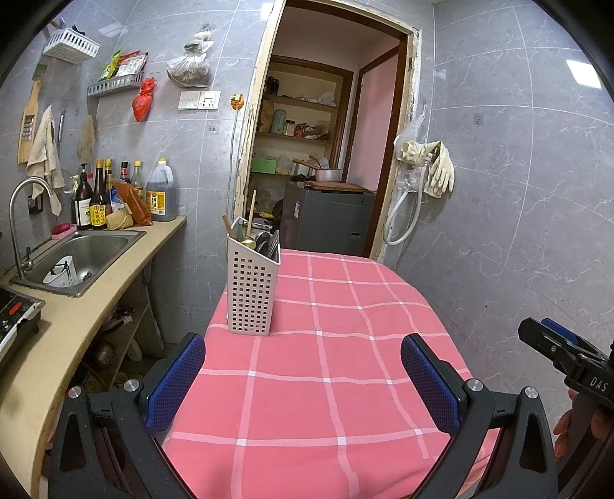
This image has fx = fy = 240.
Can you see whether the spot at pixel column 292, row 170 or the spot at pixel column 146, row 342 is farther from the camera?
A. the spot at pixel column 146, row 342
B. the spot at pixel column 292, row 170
B
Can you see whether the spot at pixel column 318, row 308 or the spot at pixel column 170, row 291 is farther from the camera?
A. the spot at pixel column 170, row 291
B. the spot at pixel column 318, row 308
A
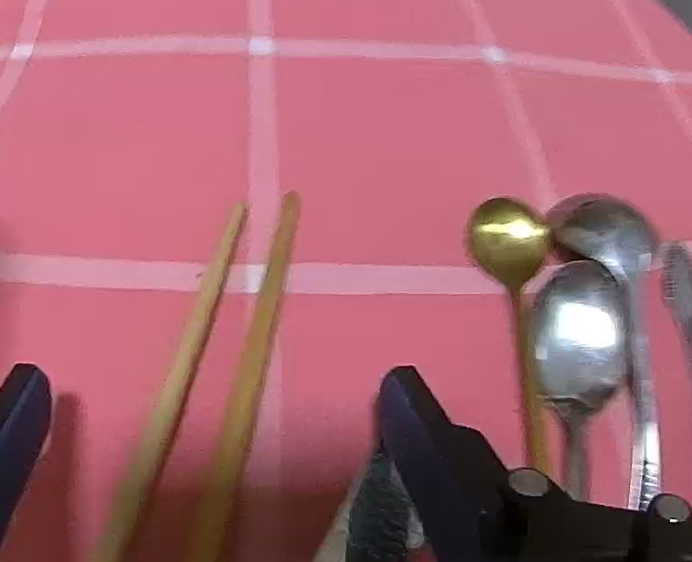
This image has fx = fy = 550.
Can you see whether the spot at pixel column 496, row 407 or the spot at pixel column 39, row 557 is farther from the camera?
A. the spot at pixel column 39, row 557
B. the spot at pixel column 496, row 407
B
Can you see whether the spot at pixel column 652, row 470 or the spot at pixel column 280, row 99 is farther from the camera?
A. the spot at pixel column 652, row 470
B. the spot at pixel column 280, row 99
B
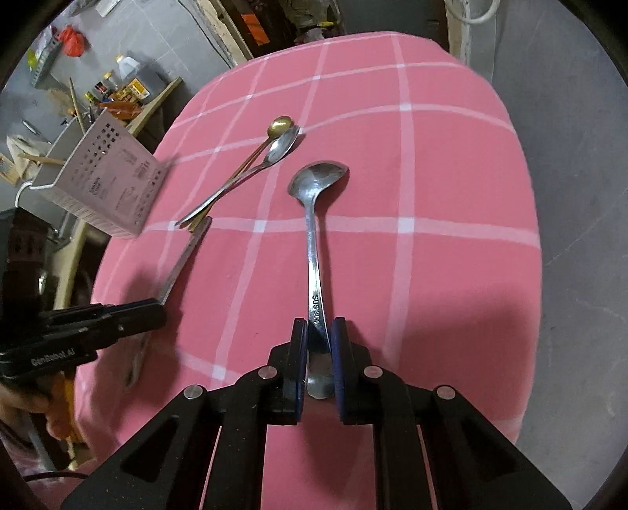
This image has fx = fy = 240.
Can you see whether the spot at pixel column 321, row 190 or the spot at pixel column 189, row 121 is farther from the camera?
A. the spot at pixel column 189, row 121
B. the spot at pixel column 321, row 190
A
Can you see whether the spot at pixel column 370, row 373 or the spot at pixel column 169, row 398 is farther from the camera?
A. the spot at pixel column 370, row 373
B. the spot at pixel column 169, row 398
B
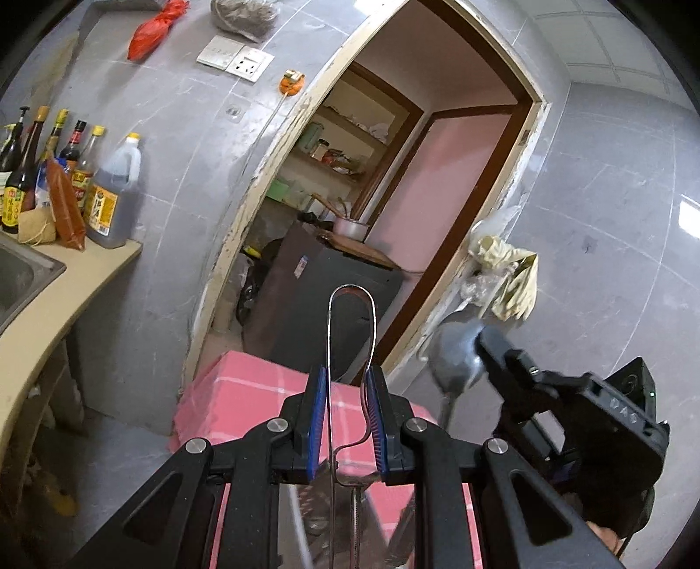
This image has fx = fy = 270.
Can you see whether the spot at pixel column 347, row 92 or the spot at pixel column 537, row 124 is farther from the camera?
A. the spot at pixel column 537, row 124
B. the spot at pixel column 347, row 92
B
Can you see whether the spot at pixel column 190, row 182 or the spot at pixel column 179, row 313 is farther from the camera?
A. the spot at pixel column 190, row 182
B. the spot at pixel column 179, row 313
B
